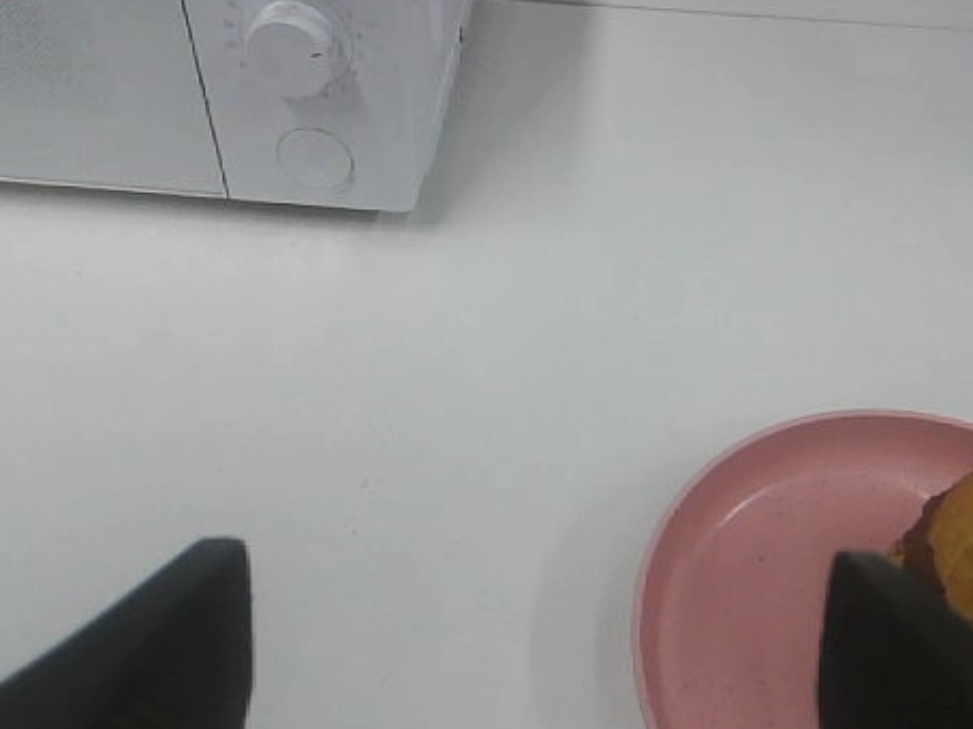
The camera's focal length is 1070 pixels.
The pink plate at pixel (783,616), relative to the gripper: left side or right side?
Right.
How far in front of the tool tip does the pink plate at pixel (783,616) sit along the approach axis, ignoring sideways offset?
~0.222 m.
